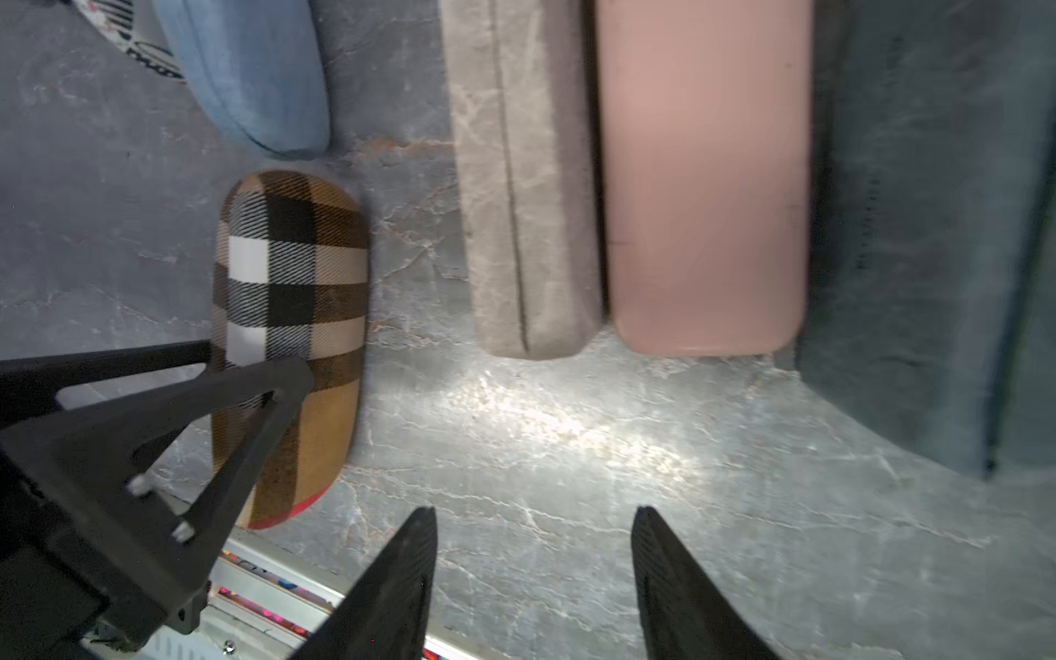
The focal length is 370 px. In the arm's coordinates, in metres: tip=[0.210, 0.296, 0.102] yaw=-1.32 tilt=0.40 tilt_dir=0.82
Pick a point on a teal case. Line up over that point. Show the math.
Teal case: pixel (942, 229)
Where the gripper would land: (573, 407)
Offset right in the image ~ 0.102 m
Offset up in the image ~ 0.073 m
Image right, in the arm's axes = (cos(yaw), sin(yaw)) = (cos(-1.32), sin(-1.32)) = (0.248, -0.969)
Image up, in the arm's axes = (-sin(yaw), cos(yaw)) = (0.969, 0.248)
Move = offset right * image right + offset up * image up = 0.102 * (0.248, -0.969) + 0.073 * (0.969, 0.248) = (0.096, -0.081) m
New position = tip + move = (0.210, 0.296) + (0.096, -0.081) = (0.306, 0.215) m
Distance to move = sqrt(0.096**2 + (-0.081)**2) = 0.126 m
Lined up before moving (within 0.02 m)? 0.126 >= 0.02, so no
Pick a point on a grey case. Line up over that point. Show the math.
Grey case: pixel (520, 188)
Where the gripper would land: (573, 407)
Offset right in the image ~ -0.009 m
Offset up in the image ~ 0.085 m
Image right, in the arm's axes = (cos(yaw), sin(yaw)) = (cos(-1.32), sin(-1.32)) = (0.248, -0.969)
Image up, in the arm's axes = (-sin(yaw), cos(yaw)) = (0.969, 0.248)
Move = offset right * image right + offset up * image up = -0.009 * (0.248, -0.969) + 0.085 * (0.969, 0.248) = (0.080, 0.030) m
New position = tip + move = (0.210, 0.296) + (0.080, 0.030) = (0.290, 0.326) m
Distance to move = sqrt(0.080**2 + 0.030**2) = 0.085 m
Lined up before moving (within 0.02 m)? 0.085 >= 0.02, so no
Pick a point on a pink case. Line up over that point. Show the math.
Pink case: pixel (703, 171)
Where the gripper would land: (573, 407)
Offset right in the image ~ 0.047 m
Offset up in the image ~ 0.094 m
Image right, in the arm's axes = (cos(yaw), sin(yaw)) = (cos(-1.32), sin(-1.32)) = (0.248, -0.969)
Image up, in the arm's axes = (-sin(yaw), cos(yaw)) = (0.969, 0.248)
Move = offset right * image right + offset up * image up = 0.047 * (0.248, -0.969) + 0.094 * (0.969, 0.248) = (0.103, -0.022) m
New position = tip + move = (0.210, 0.296) + (0.103, -0.022) = (0.313, 0.274) m
Distance to move = sqrt(0.103**2 + (-0.022)**2) = 0.105 m
Lined up before moving (within 0.02 m)? 0.105 >= 0.02, so no
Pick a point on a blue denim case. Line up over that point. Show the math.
Blue denim case: pixel (252, 69)
Where the gripper would land: (573, 407)
Offset right in the image ~ -0.116 m
Offset up in the image ~ 0.132 m
Image right, in the arm's axes = (cos(yaw), sin(yaw)) = (cos(-1.32), sin(-1.32)) = (0.248, -0.969)
Image up, in the arm's axes = (-sin(yaw), cos(yaw)) = (0.969, 0.248)
Move = offset right * image right + offset up * image up = -0.116 * (0.248, -0.969) + 0.132 * (0.969, 0.248) = (0.099, 0.145) m
New position = tip + move = (0.210, 0.296) + (0.099, 0.145) = (0.309, 0.441) m
Distance to move = sqrt(0.099**2 + 0.145**2) = 0.176 m
Lined up before moving (within 0.02 m)? 0.176 >= 0.02, so no
